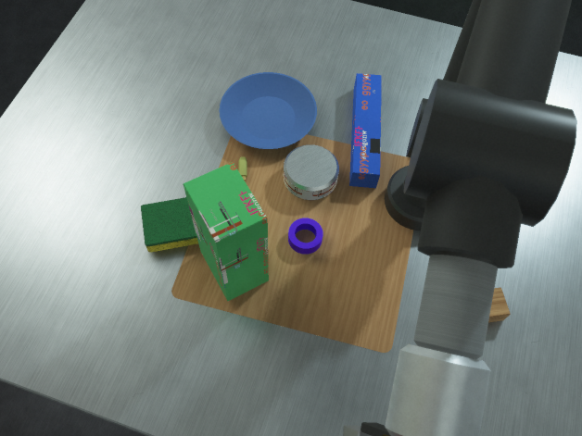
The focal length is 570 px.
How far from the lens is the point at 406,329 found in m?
0.781

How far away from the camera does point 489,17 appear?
0.384m

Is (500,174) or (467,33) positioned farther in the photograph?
(467,33)

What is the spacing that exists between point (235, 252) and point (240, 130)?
0.309 metres

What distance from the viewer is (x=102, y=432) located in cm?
139.7

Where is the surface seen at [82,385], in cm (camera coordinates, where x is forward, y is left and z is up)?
(73.0, 27.2, -21.9)

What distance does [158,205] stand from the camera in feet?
2.736

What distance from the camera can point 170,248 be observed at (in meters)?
0.827

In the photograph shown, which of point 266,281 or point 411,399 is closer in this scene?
point 411,399

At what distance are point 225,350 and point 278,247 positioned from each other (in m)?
0.170

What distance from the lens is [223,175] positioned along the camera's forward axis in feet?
2.201

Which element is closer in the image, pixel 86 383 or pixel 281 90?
pixel 86 383

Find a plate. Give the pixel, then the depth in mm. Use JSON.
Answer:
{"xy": [268, 110], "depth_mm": 953}

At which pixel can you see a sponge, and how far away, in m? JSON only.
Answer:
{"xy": [168, 225], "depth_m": 0.819}

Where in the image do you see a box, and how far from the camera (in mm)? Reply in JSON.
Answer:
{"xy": [366, 131], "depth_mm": 894}

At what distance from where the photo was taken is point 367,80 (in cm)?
94.6

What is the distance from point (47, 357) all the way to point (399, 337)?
47.5cm

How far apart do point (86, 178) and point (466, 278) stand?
70.0 cm

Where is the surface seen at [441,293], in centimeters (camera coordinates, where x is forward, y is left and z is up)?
(34.0, -9.0, -4.6)

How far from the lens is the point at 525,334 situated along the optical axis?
0.782 metres
